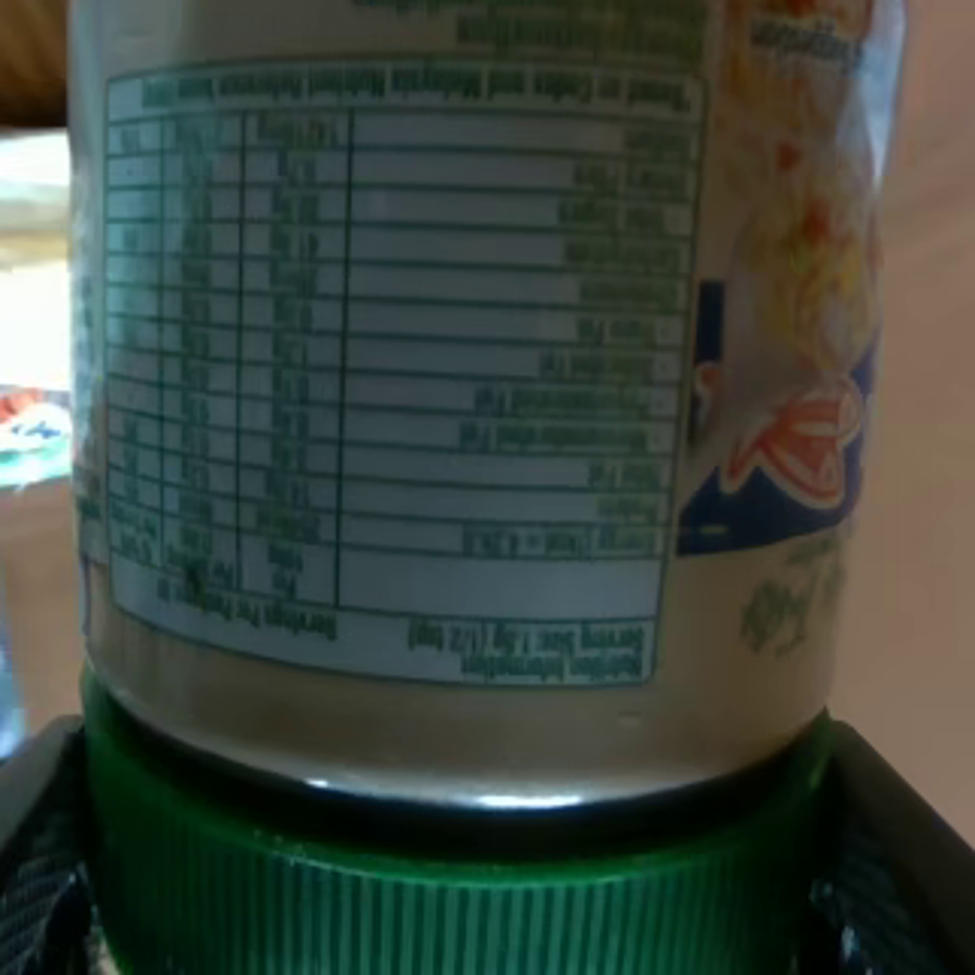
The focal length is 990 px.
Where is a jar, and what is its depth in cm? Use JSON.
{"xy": [482, 116], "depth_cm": 6.2}
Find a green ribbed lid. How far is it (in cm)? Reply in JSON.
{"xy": [240, 894], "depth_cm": 7.1}
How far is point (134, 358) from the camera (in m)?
0.07
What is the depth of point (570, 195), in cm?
6.3
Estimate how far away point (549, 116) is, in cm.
6.3
